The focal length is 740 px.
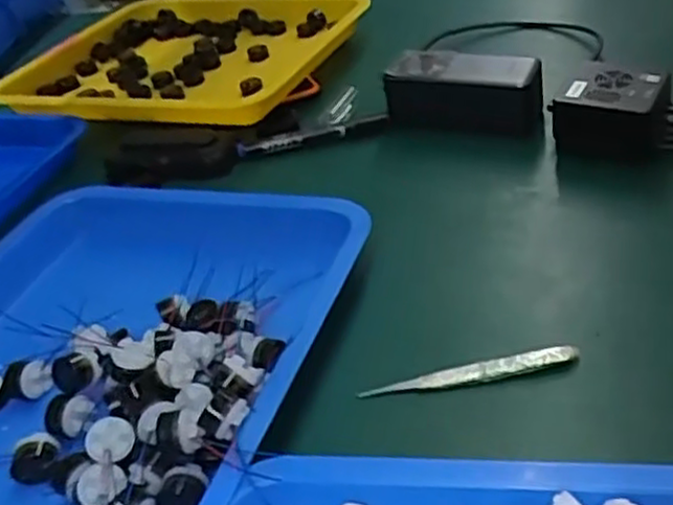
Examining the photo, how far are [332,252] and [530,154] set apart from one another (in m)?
0.189

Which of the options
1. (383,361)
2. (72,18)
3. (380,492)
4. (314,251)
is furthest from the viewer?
(72,18)

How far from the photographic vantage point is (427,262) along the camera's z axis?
0.498m

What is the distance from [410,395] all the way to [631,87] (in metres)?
0.294

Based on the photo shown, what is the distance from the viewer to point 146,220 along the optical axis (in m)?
0.552

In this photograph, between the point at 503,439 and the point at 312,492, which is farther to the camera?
the point at 503,439

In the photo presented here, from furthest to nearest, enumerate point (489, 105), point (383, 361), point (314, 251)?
point (489, 105), point (314, 251), point (383, 361)

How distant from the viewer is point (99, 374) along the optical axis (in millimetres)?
452

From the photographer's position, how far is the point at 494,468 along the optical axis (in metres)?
0.334

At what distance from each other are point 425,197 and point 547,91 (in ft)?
0.582

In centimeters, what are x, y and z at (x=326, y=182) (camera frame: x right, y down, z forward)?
(-0.6, -5.5, 58.4)

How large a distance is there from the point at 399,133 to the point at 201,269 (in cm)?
20.6

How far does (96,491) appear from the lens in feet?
1.239

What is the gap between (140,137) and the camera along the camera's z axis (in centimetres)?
64.3

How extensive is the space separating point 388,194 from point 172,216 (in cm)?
15.3

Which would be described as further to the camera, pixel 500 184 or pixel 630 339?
pixel 500 184

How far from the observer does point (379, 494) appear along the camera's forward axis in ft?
1.122

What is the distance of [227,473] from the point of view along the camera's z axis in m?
0.362

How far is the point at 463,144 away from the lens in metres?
0.597

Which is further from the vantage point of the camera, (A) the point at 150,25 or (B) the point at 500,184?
(A) the point at 150,25

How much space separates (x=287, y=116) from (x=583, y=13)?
0.573m

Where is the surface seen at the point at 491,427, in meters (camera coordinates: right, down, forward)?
(0.085, 0.094, 0.403)

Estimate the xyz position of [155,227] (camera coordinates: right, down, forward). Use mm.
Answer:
(-122, -19, 545)
